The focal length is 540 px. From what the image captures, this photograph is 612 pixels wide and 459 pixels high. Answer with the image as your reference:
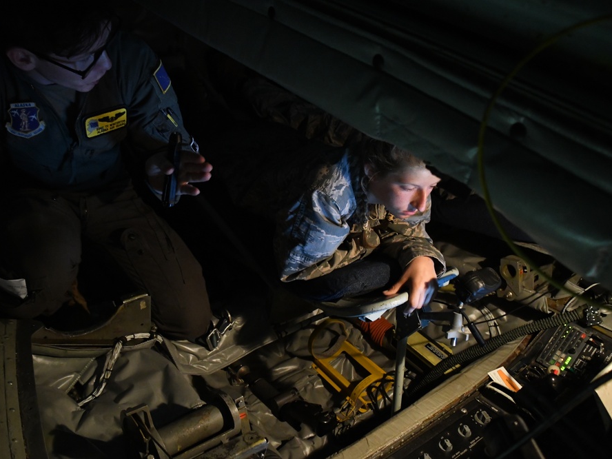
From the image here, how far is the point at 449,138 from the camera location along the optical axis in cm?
103

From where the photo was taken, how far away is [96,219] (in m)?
2.24

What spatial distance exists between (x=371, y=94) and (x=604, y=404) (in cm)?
148

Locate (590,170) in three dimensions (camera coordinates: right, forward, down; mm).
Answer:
(450, 871, -93)

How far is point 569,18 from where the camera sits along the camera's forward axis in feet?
2.91

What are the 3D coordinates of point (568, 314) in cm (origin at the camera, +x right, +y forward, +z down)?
(110, 231, 36)

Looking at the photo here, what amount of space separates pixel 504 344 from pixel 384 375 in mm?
557

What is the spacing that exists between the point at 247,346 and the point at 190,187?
0.84 meters

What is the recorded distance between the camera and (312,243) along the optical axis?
189 cm

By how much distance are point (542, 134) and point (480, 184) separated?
0.13 m

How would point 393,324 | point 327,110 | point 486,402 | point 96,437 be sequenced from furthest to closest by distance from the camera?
point 393,324, point 486,402, point 96,437, point 327,110

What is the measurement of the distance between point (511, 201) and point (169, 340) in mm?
1722

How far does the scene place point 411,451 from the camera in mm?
2014

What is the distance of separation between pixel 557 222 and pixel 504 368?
5.39 feet

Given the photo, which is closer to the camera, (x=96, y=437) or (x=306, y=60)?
(x=306, y=60)

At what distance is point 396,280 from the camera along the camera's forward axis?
2.03m

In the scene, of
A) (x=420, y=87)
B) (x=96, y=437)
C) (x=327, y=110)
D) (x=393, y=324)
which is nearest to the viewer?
(x=420, y=87)

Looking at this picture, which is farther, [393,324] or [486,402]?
[393,324]

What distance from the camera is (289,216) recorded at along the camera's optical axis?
193 centimetres

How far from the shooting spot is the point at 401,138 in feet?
3.67

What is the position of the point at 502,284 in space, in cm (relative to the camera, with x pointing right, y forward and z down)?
(99, 278, 28)

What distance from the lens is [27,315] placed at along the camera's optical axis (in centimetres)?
193

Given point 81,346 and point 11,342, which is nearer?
point 11,342
